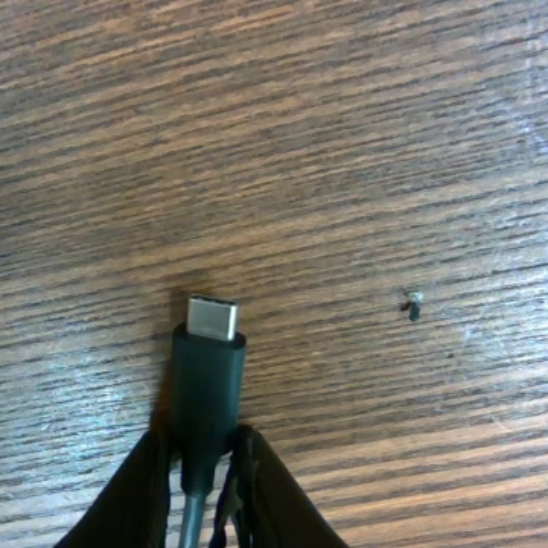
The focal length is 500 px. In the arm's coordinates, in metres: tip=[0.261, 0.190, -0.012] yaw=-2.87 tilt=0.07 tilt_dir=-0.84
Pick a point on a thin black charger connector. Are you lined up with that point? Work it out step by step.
Thin black charger connector: at (206, 340)
Where the gripper would land: (202, 453)
Error right in the picture ~ 0.000 m
Error up in the picture ~ 0.026 m
Picture right, in the arm's axes = (cos(yaw), sin(yaw)) = (cos(-2.87), sin(-2.87)) = (-0.963, -0.268)
Picture up, in the arm's axes = (-sin(yaw), cos(yaw)) = (0.268, -0.963)
Move = error right * picture right + error up * picture up = 0.000 * (-0.963, -0.268) + 0.026 * (0.268, -0.963) = (0.007, -0.025) m
New position = tip + move = (0.261, 0.190) + (0.007, -0.025) = (0.268, 0.165) m
Distance to move = sqrt(0.007**2 + (-0.025)**2) = 0.026 m
Lined up (within 0.02 m)? 0.026 >= 0.02, so no
